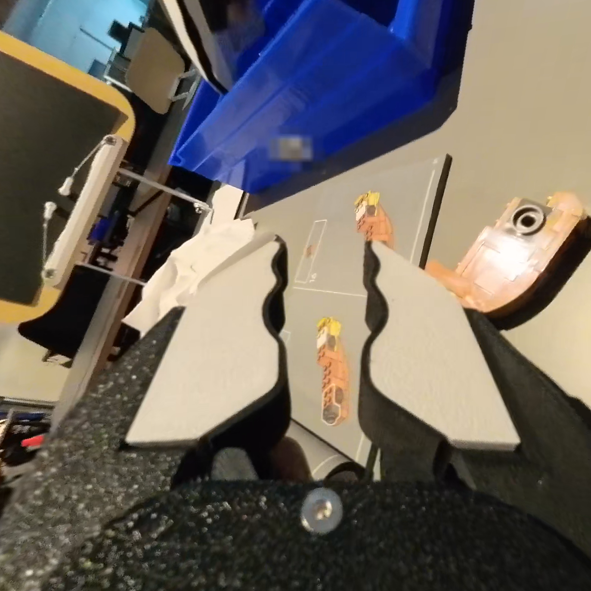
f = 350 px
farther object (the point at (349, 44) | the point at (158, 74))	the point at (158, 74)
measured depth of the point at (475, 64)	0.200 metres
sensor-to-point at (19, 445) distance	5.140 metres
